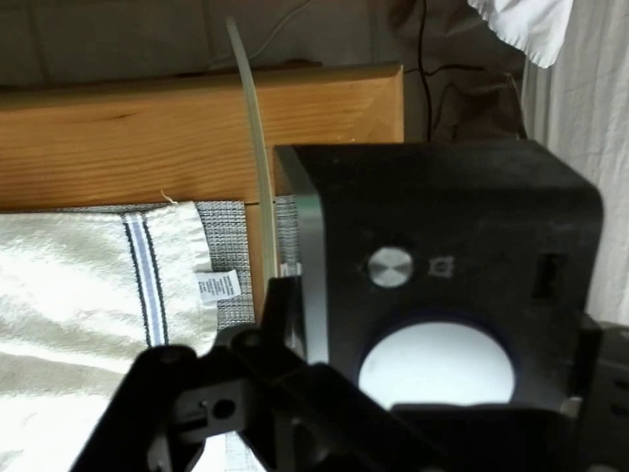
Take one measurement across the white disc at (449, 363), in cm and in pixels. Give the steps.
Real size ≈ 4.0 cm
Opposite edges: (361, 367), (510, 361)
Size in the image = √((510 - 361)² + (367 - 361)²) = 149 px
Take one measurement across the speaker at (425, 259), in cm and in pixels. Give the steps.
Real size ≈ 7.5 cm
Opposite edges: (299, 243), (589, 281)
Size in the image = √((589 - 299)² + (281 - 243)²) = 292 px
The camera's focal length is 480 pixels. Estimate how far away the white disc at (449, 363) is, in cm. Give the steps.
Depth = focal length × real size / size in the image = 480 × 4.0 / 149 = 12.9 cm
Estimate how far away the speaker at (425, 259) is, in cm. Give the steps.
Depth = focal length × real size / size in the image = 480 × 7.5 / 292 = 12.3 cm
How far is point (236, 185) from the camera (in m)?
0.342
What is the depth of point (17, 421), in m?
0.396
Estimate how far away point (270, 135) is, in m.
0.328
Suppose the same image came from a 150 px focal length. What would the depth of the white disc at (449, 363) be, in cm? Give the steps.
Depth = focal length × real size / size in the image = 150 × 4.0 / 149 = 4.0 cm
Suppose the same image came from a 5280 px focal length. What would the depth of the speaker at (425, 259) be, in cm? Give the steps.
Depth = focal length × real size / size in the image = 5280 × 7.5 / 292 = 135.6 cm
